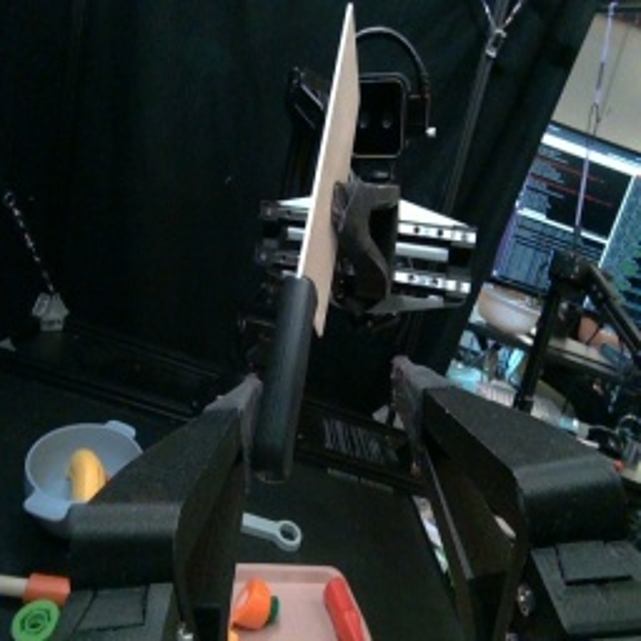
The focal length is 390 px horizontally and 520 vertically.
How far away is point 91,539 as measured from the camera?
0.072 metres

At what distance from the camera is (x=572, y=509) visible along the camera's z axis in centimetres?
7.2

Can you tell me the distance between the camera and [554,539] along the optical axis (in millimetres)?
72

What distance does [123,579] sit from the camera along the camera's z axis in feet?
0.234

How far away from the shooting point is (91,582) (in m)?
0.071

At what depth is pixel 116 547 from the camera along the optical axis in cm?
7.1

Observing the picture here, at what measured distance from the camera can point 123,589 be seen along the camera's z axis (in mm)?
71
